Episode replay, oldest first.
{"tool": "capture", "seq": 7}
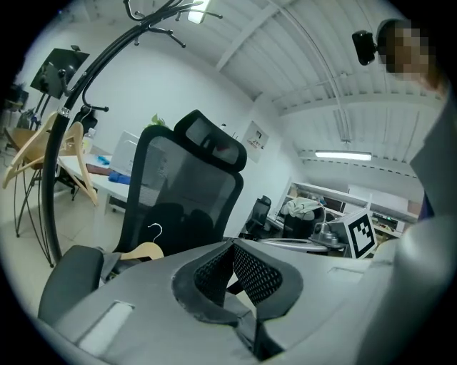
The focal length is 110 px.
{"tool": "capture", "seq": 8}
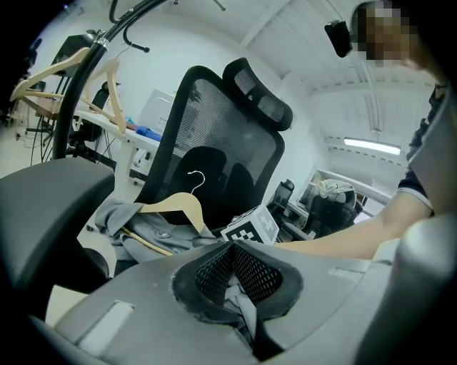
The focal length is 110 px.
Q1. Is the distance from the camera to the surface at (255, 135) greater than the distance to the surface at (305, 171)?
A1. No

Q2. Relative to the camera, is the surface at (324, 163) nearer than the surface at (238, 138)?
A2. No

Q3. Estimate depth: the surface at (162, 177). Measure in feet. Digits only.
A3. 0.8

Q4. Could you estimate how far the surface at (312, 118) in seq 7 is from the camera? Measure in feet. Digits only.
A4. 5.3

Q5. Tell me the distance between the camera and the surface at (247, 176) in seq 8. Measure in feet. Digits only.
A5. 1.3

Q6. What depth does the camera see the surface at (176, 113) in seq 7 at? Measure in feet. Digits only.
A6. 4.2

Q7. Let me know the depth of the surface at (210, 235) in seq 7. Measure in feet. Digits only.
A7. 1.5

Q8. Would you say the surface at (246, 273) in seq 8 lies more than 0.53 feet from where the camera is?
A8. No

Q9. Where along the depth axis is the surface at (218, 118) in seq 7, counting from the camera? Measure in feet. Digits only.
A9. 5.1

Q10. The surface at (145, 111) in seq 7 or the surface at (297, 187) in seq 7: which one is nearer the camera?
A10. surface at (145, 111) in seq 7

